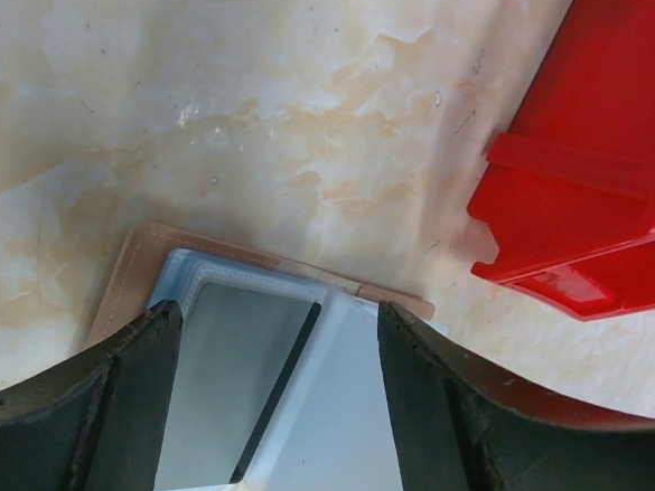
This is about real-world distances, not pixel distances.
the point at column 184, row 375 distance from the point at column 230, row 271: 4.2 cm
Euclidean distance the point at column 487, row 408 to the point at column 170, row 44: 12.1 cm
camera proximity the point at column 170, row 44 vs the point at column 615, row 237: the point at column 170, row 44
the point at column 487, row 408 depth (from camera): 7.5 cm
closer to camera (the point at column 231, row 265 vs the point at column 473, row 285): the point at column 231, row 265
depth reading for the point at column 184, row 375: 16.8 cm
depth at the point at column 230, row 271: 16.3 cm
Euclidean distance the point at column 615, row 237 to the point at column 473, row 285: 9.2 cm
